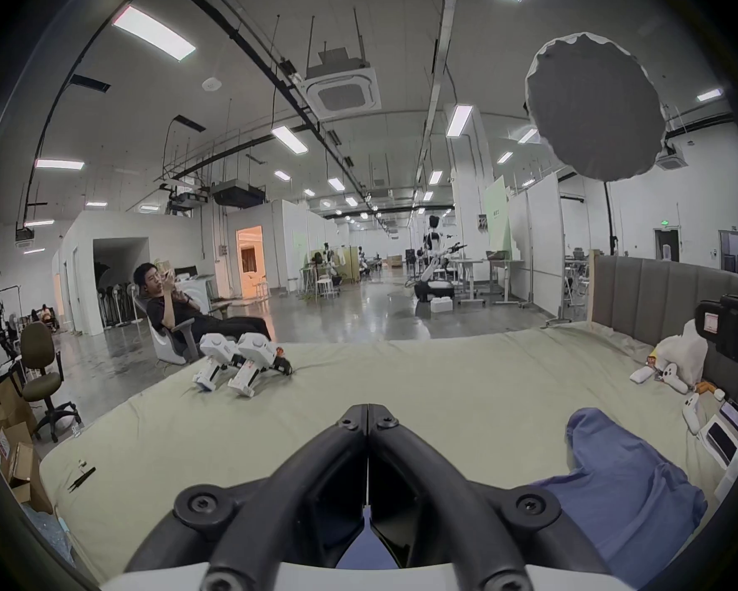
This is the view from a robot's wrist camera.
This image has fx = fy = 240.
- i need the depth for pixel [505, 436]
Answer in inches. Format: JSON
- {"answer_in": 15}
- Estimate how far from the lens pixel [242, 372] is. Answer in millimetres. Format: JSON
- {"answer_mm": 643}
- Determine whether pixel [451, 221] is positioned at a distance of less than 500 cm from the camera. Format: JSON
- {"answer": false}
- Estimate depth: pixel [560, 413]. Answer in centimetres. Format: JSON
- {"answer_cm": 39}
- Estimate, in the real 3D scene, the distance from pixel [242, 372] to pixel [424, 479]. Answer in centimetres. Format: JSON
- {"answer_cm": 74}
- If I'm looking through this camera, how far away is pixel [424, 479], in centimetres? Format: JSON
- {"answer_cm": 6}
